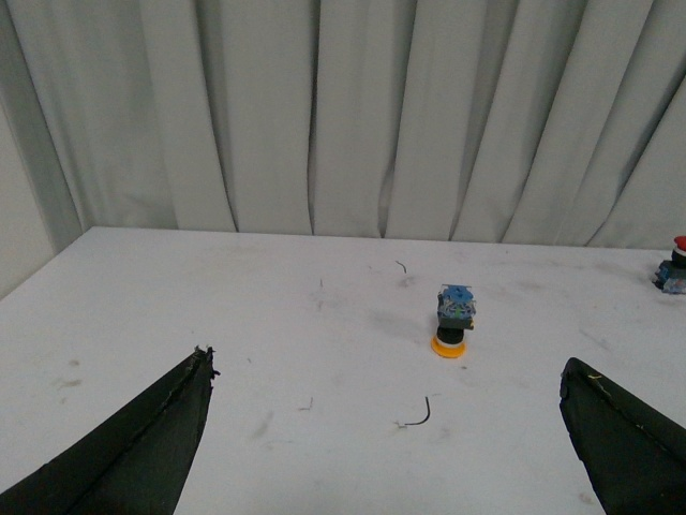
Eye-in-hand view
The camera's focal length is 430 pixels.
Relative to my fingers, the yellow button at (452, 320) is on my right.
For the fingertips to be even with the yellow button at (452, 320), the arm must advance 282 mm.
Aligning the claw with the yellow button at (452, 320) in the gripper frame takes 107 mm to the right and 206 mm down.
